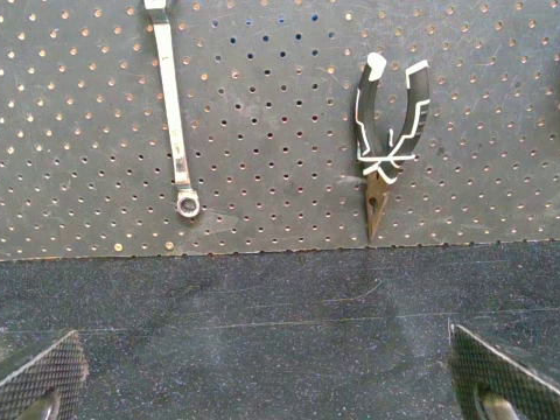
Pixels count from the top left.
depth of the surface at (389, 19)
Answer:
It's roughly 29.4 centimetres from the lens.
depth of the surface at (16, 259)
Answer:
It's roughly 37.4 centimetres from the lens.
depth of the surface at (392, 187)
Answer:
It's roughly 35.4 centimetres from the lens.
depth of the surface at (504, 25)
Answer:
It's roughly 29.9 centimetres from the lens.
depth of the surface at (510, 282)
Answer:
It's roughly 33.4 centimetres from the lens.
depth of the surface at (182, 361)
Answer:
It's roughly 27.0 centimetres from the lens.
